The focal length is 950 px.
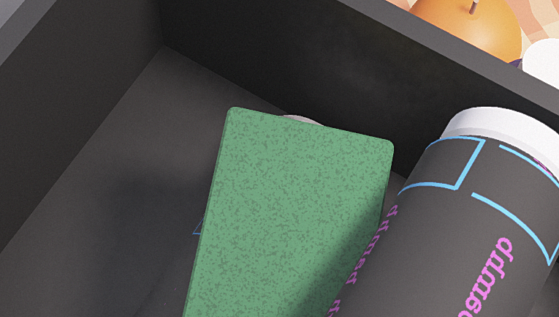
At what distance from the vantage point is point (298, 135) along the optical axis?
0.385m

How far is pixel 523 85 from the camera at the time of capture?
1.239ft

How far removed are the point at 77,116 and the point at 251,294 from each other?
0.147 meters

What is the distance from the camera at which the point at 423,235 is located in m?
0.336

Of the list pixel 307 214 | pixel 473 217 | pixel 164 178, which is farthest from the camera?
pixel 164 178

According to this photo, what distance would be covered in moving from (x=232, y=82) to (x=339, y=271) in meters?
0.164

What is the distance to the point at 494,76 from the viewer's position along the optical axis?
0.379 meters

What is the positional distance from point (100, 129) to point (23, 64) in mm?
108

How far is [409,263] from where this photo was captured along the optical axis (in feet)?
1.085

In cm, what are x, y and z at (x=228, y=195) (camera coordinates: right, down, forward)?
(-2.0, 1.4, 37.7)

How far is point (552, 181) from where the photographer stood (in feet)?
1.150

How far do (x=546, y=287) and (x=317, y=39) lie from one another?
0.548 ft

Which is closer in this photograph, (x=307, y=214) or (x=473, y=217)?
(x=473, y=217)

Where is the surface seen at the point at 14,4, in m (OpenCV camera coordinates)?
(-0.145, -0.084, 0.520)

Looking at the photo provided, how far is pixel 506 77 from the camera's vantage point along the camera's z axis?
0.379 metres

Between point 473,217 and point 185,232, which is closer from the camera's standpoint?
point 473,217

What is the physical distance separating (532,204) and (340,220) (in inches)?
2.99

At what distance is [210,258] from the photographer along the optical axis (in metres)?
0.372

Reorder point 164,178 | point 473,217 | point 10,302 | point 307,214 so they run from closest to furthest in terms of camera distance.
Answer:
point 473,217, point 307,214, point 10,302, point 164,178

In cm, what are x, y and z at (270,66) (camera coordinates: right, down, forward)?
(-0.4, -4.5, 46.9)

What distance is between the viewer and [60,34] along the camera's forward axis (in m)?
0.404

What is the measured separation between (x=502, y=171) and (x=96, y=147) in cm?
22.5

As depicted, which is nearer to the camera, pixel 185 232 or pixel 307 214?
pixel 307 214
